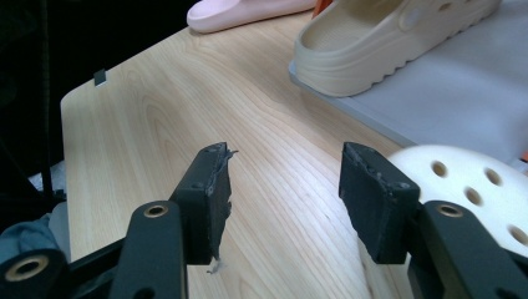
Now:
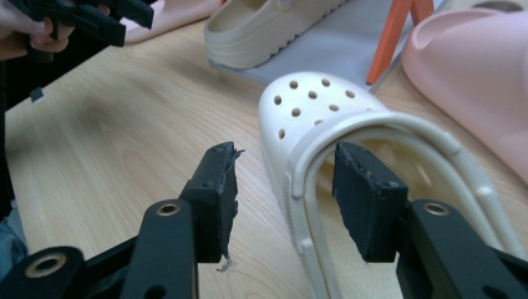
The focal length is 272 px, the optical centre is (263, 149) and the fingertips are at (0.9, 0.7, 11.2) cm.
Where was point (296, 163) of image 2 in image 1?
out of view
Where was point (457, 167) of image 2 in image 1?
out of view
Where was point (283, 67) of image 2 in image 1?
[386, 103]
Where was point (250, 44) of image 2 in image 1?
[352, 70]
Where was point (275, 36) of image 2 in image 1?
[384, 62]
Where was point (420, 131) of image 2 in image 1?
out of view
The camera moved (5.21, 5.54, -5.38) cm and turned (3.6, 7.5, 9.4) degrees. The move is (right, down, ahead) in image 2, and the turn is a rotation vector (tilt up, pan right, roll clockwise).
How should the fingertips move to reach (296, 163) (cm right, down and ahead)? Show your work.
In image 1: out of view, so can't triangulate
Depth by eye ≈ 12.4 cm
Right of the camera = (x − centre x) × depth ÷ focal length = (296 − 263) × 12.4 ÷ 272 = 1.5 cm
Down from the camera = (y − centre y) × depth ÷ focal length = (163 − 149) × 12.4 ÷ 272 = 0.6 cm
Offset = (right, down, depth) − fingertips = (1.5, 0.6, 12.4) − (0.9, 0.7, 11.2) = (0.6, -0.1, 1.2) cm
Between the fingers? maybe
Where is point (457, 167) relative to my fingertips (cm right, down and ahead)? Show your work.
In image 1: out of view, so can't triangulate
Depth by eye ≈ 12.8 cm
Right of the camera ≈ 9.3 cm
Down from the camera ≈ 0.9 cm
Offset = (right, down, depth) − fingertips = (9.3, 0.9, 12.8) − (0.9, 0.7, 11.2) = (8.4, 0.2, 1.6) cm
Between the fingers? no
